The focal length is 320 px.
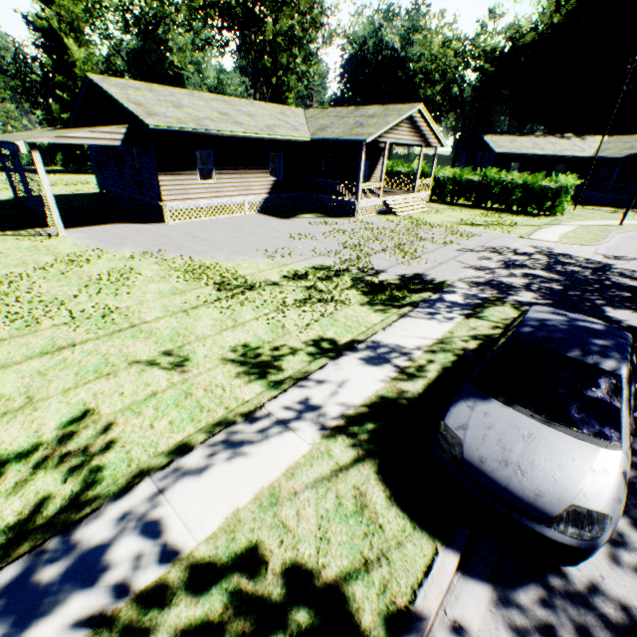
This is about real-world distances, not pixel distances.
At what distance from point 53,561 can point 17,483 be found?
1430mm

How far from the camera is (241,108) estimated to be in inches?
808

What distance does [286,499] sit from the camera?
386 centimetres

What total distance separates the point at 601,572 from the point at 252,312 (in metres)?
7.49

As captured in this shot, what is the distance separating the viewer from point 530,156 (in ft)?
116

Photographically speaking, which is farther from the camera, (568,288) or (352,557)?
(568,288)

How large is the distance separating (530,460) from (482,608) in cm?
151

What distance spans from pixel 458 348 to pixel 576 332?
2.50m

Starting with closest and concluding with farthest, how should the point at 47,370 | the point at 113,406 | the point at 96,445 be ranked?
the point at 96,445 → the point at 113,406 → the point at 47,370

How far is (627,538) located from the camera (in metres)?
3.73

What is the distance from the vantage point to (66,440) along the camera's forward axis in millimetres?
4594

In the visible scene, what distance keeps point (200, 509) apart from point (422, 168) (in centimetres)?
3310

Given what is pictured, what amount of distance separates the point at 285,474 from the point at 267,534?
0.75 m

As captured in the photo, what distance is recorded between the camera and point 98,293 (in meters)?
8.96

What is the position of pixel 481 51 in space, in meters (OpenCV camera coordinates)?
(22.16, -36.39, 43.38)

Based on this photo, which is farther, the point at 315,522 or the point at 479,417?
the point at 479,417

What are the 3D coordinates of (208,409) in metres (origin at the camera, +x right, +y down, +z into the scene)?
(-1.81, 1.50, 5.25)

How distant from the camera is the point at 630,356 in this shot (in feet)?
15.3

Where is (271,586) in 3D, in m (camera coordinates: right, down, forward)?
(-0.46, 2.60, 3.08)

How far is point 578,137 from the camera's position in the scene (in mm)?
38031

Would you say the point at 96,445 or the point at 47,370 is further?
the point at 47,370

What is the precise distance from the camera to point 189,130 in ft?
49.0

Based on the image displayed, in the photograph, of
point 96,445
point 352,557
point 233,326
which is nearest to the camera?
point 352,557
